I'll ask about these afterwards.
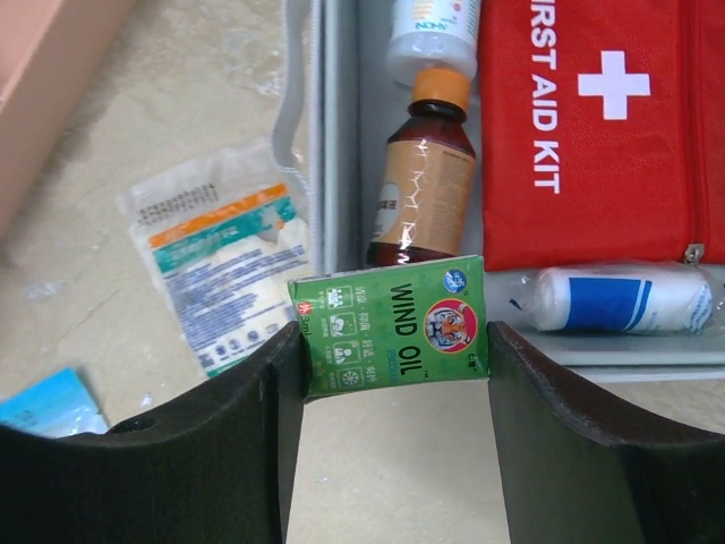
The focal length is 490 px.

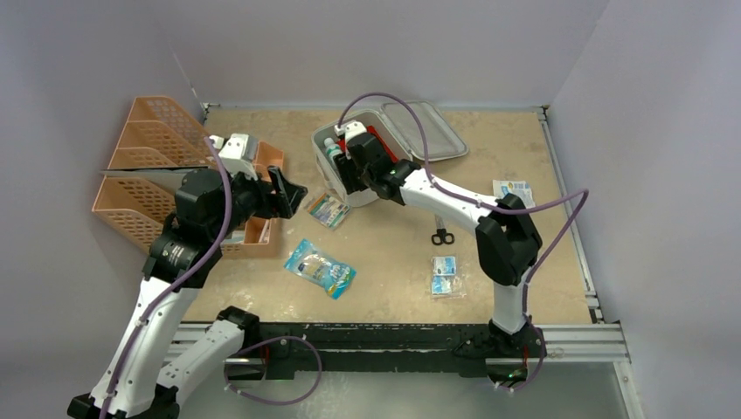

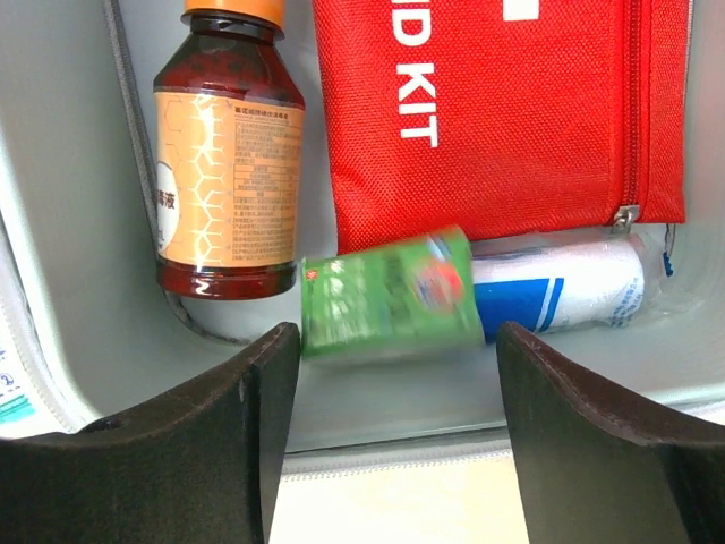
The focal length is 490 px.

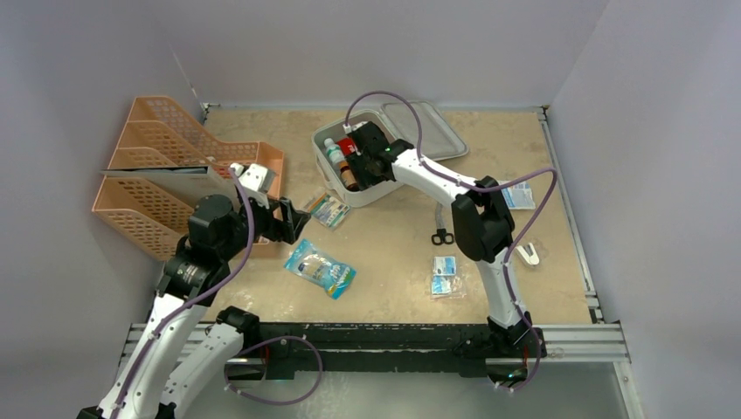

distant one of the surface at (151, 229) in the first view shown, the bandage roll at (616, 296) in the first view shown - The surface at (151, 229) in the first view shown.
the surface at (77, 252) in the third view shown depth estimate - 13.8 centimetres.
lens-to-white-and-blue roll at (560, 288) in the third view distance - 16.6 centimetres.
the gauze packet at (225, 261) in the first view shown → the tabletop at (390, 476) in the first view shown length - 15.0 centimetres.
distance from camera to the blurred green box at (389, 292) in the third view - 15.2 centimetres.
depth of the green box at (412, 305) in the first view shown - 13.4 centimetres.
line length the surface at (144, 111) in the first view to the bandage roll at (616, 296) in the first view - 27.1 centimetres.
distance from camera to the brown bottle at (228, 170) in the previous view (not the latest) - 14.4 centimetres.
